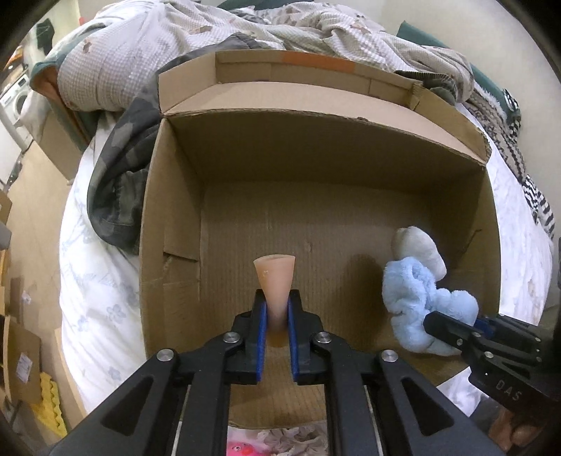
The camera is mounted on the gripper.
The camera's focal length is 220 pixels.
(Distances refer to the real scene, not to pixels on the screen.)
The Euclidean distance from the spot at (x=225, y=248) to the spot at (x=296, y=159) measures 4.1 inches.
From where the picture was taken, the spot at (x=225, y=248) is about 7.9 inches away.
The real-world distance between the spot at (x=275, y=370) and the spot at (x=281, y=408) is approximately 1.6 inches.
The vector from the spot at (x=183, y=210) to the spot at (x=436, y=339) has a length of 8.9 inches.
